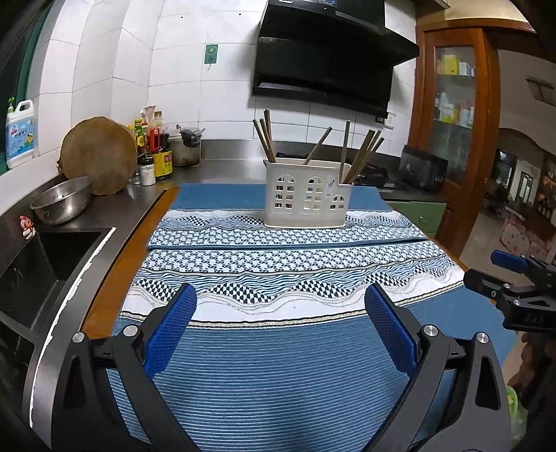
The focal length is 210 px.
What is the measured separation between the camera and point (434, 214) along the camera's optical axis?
107.6 cm

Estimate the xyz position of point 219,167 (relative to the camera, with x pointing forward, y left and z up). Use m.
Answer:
(1.014, 0.304, 0.287)

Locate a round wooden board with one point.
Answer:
(99, 154)

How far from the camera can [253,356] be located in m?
0.214

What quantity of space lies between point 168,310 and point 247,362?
173 mm

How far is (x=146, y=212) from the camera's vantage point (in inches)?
21.19

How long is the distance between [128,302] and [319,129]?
1320 millimetres

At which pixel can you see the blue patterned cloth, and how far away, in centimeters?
(278, 334), 24.5 centimeters

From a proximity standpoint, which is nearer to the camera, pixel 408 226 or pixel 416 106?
pixel 408 226

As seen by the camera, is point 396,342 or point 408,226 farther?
point 408,226

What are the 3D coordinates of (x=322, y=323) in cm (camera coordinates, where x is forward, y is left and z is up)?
(26.3, -5.7, -13.2)

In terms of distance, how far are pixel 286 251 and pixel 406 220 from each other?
39.9cm

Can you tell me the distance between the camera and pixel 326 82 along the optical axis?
102.7cm

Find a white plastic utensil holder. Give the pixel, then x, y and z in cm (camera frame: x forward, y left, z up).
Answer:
(308, 196), at (45.2, -5.9, 6.1)

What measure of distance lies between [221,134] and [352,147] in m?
0.864

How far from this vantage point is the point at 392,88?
1165 mm

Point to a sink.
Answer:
[31,264]

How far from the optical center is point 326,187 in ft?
1.455

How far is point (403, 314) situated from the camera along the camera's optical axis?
0.076 metres

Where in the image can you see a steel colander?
[63, 203]

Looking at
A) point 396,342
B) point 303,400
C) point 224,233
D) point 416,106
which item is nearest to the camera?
point 396,342

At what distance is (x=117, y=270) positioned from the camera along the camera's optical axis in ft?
0.991
